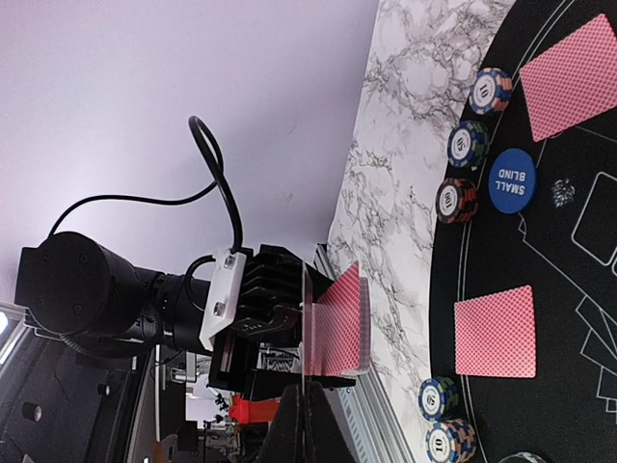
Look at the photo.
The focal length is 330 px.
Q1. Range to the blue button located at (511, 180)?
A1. 20.9 cm.

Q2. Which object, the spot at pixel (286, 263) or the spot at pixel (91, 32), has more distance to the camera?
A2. The spot at pixel (91, 32).

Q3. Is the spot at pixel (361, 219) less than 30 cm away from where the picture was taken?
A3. No.

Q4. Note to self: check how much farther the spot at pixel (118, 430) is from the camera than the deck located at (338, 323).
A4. 352.5 cm.

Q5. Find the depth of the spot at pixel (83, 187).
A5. 60.7 cm.

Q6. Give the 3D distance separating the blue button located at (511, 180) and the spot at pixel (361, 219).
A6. 30.7 cm.

